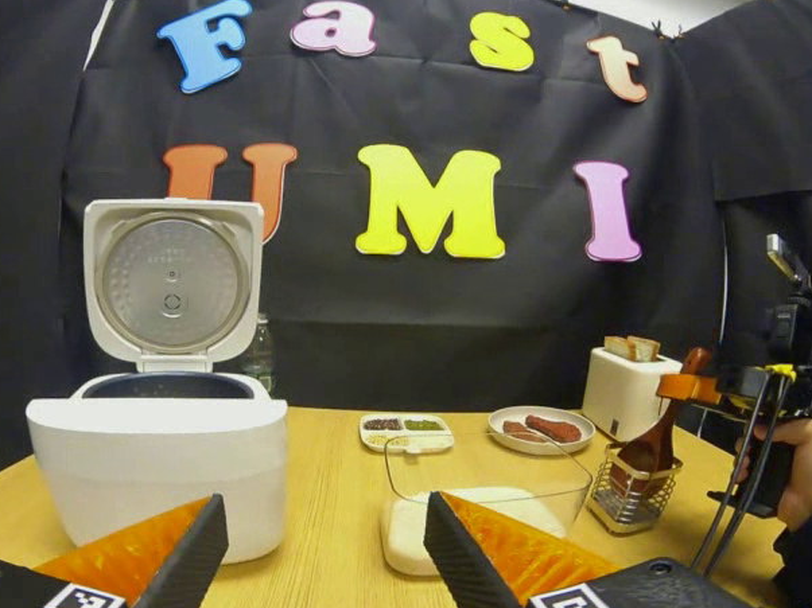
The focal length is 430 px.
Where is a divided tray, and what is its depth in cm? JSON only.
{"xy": [404, 431], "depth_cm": 70.5}
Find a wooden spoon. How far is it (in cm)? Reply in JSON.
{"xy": [660, 436], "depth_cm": 35.9}
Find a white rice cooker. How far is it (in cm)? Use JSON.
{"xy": [158, 470], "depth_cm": 28.6}
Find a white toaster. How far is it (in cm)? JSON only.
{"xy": [626, 388], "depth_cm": 60.7}
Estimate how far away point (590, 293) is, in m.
0.92
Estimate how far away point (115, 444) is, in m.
0.27
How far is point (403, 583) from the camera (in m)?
0.31
